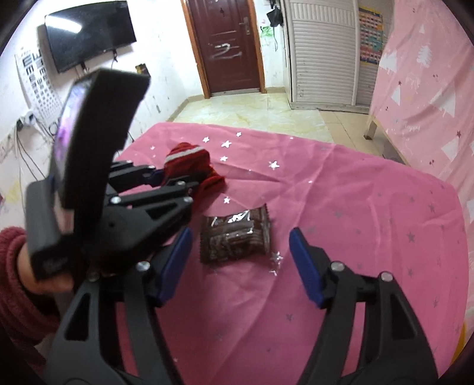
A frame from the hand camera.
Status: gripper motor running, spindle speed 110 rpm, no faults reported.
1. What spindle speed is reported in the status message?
The reported spindle speed is 110 rpm.
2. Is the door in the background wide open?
No, it is closed.
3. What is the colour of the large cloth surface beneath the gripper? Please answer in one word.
Pink
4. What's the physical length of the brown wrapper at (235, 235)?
0.061 metres.
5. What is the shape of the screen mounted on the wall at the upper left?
The screen is rectangular.
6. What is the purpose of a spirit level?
A spirit level is used to check whether a surface is horizontal or vertical.
